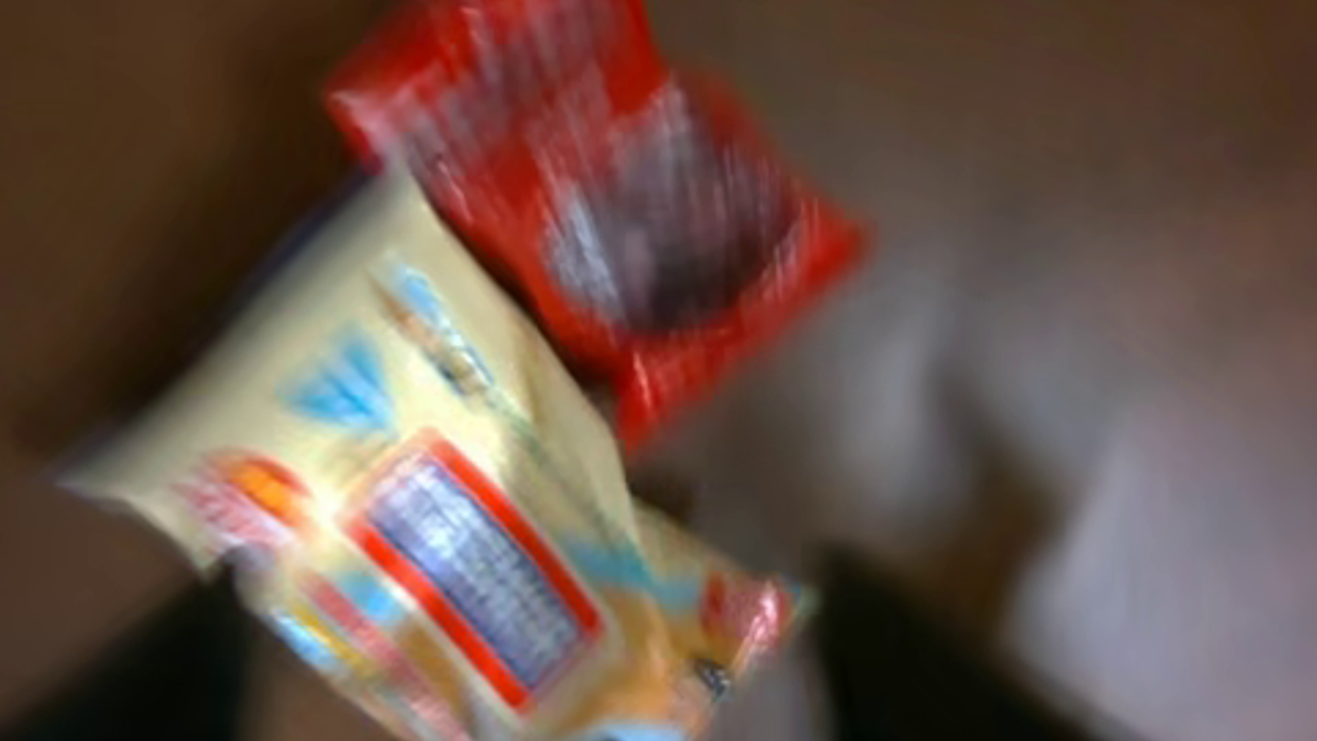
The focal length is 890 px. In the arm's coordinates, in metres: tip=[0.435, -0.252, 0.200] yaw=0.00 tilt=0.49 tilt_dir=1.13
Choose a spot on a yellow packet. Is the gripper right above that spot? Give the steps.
Yellow packet: at (377, 451)
Where the gripper would land: (407, 375)
Offset right in the picture ~ -0.009 m
Offset up in the picture ~ -0.024 m
Picture right, in the arm's axes = (cos(yaw), sin(yaw)) = (cos(0.00), sin(0.00)) = (1.000, 0.000)
Picture up, in the arm's axes = (-sin(yaw), cos(yaw)) = (0.000, 1.000)
Move = offset right * picture right + offset up * picture up = -0.009 * (1.000, 0.000) + (-0.024) * (0.000, 1.000) = (-0.009, -0.024) m
New position = tip + move = (0.435, -0.252) + (-0.009, -0.024) = (0.426, -0.276) m
Length of the move = sqrt((-0.009)**2 + (-0.024)**2) = 0.026 m
Lined up (within 0.02 m)? 0.026 >= 0.02, so no
